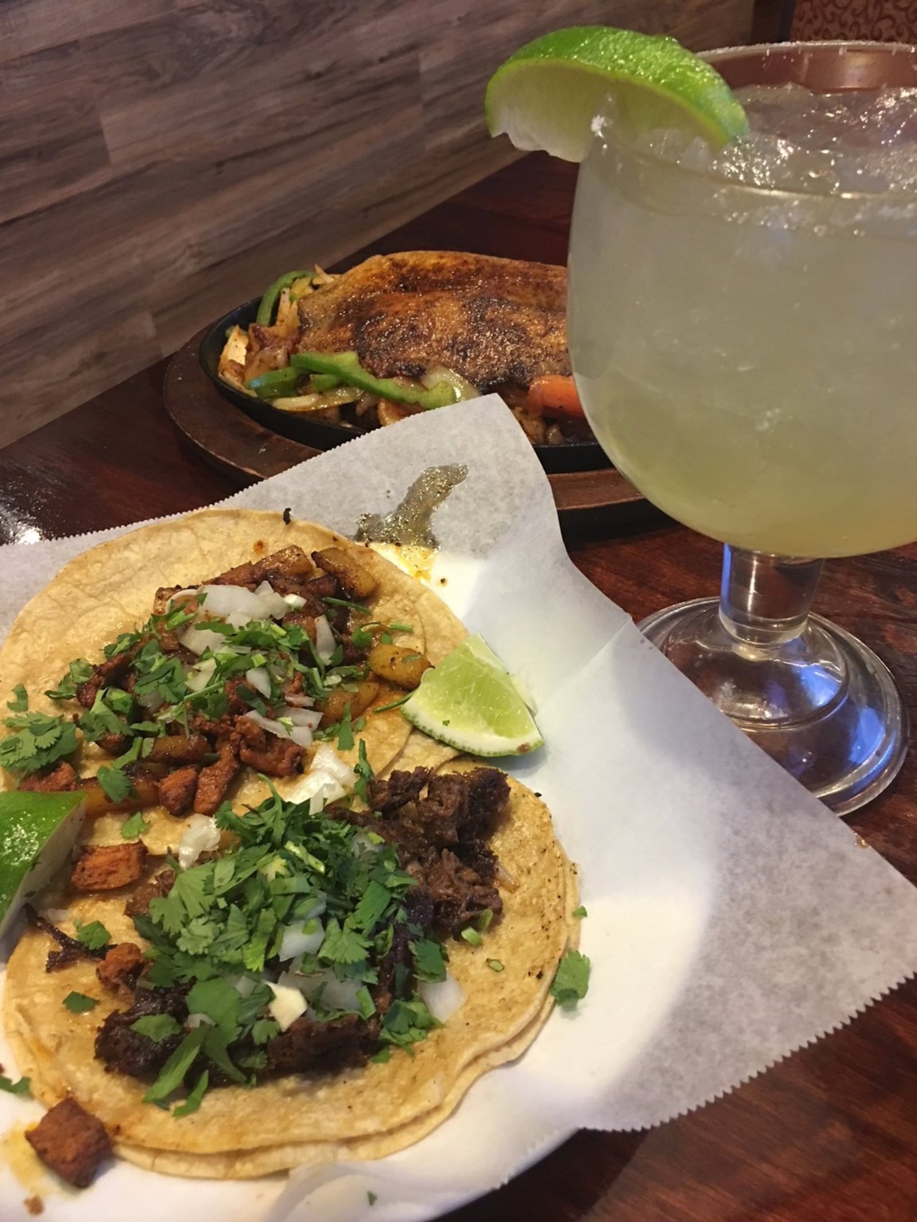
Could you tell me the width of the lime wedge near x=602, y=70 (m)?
0.033
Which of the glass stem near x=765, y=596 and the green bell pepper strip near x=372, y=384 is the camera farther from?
green bell pepper strip
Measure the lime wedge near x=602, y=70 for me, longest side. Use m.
0.062
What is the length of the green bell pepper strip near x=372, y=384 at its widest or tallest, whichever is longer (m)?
0.071
